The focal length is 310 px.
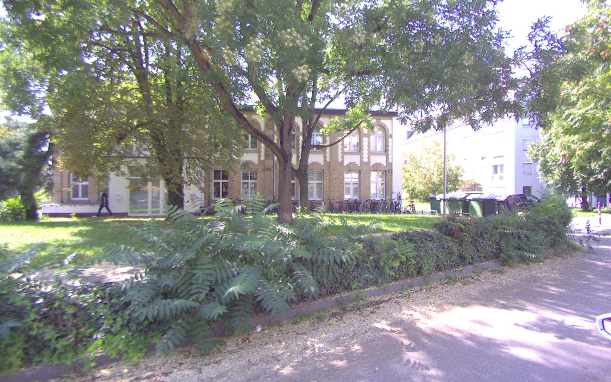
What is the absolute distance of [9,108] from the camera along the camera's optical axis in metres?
7.22

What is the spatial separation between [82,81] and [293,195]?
20160mm

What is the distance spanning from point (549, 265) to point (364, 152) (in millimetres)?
18689

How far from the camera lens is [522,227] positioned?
729 centimetres

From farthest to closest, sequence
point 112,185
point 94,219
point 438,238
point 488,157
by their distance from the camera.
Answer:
point 488,157 → point 112,185 → point 94,219 → point 438,238

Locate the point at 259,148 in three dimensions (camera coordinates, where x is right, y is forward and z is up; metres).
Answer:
(-3.62, 23.43, 3.25)

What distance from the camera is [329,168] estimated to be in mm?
24082

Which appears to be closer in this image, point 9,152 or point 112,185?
point 9,152

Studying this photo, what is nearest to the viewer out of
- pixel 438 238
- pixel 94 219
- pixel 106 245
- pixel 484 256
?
pixel 438 238

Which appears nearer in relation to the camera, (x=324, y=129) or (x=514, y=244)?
(x=514, y=244)

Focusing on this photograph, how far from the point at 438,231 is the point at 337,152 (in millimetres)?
19075

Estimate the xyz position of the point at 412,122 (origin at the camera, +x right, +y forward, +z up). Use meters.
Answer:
(3.42, 10.17, 2.21)

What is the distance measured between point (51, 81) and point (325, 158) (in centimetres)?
2083

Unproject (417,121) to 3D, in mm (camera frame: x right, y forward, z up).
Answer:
(3511, 10057, 2218)

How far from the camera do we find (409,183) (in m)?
39.9

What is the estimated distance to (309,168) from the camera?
81.0 feet

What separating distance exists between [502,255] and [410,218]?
7.38 meters

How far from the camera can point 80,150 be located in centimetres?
943

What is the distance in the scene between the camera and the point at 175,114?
521 inches

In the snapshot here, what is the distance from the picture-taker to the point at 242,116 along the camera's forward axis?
30.0 feet

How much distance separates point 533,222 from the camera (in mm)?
7900

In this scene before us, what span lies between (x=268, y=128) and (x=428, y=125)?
1569cm

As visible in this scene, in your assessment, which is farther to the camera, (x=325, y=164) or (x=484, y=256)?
(x=325, y=164)
